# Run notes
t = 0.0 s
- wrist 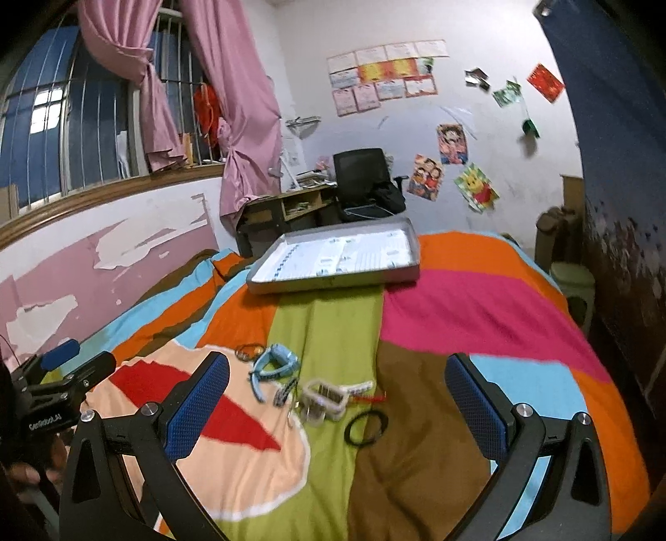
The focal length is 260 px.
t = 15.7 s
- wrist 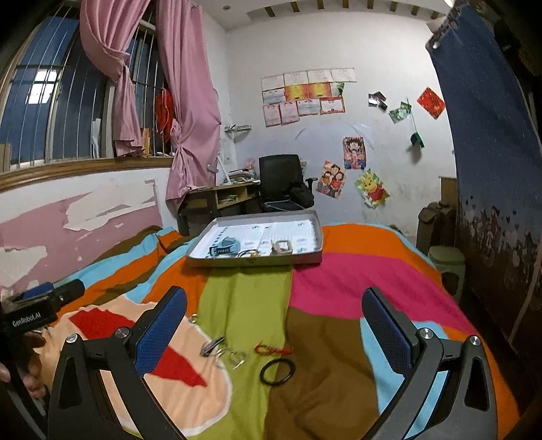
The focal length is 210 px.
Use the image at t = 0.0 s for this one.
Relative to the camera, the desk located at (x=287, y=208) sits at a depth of 143.1 centimeters.
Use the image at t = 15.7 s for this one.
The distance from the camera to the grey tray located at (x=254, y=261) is 46.7 centimeters.
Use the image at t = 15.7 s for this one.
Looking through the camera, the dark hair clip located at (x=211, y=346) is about 31.3 centimeters away.
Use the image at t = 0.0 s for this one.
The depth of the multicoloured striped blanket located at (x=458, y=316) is 36.8 centimeters.
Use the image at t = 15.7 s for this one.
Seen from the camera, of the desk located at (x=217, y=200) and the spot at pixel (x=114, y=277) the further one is the desk located at (x=217, y=200).
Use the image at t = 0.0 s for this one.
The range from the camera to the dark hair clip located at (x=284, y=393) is 32.8 centimeters.
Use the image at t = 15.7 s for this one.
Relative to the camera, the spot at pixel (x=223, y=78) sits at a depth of 208.7 centimeters.
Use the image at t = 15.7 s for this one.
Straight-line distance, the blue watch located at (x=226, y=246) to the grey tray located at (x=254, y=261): 8.4 centimeters.
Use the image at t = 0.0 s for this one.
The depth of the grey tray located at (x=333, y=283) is 45.0 centimeters.
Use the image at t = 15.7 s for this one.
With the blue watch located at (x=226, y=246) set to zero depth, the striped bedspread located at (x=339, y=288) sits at -9.7 centimeters.
